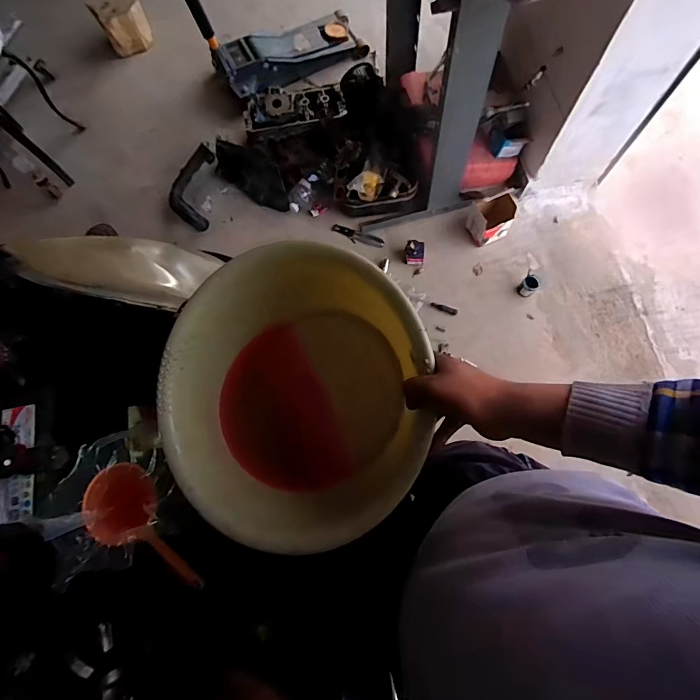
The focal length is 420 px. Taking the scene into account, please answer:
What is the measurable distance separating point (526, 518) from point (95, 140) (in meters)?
2.20

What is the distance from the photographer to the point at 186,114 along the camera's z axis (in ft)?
5.64

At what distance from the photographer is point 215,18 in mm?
1949

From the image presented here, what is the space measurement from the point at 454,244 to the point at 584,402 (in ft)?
4.33

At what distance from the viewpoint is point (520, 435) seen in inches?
15.52

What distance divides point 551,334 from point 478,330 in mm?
253

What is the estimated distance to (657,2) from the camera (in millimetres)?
1003

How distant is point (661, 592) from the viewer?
202 millimetres

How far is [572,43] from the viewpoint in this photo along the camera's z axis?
117.0 centimetres

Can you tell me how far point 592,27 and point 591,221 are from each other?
687 millimetres

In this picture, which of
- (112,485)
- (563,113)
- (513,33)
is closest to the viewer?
(112,485)

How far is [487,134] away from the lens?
4.866ft

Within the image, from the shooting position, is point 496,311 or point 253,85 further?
point 253,85

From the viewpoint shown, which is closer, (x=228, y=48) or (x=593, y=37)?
(x=593, y=37)

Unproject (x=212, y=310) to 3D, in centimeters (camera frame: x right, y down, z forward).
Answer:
(-18.9, -5.6, 57.7)

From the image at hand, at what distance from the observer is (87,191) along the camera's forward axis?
1.75 metres

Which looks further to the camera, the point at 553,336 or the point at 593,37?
the point at 553,336

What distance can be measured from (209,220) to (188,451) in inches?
51.35

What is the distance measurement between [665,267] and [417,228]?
936 millimetres

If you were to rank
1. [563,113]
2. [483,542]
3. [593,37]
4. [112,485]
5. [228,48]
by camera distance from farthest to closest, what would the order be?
[228,48]
[563,113]
[593,37]
[112,485]
[483,542]

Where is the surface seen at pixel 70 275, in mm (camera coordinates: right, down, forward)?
(-452, -122, 675)

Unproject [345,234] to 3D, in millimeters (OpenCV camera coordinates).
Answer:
(-18, -452, 1629)

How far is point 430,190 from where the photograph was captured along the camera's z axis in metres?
1.50
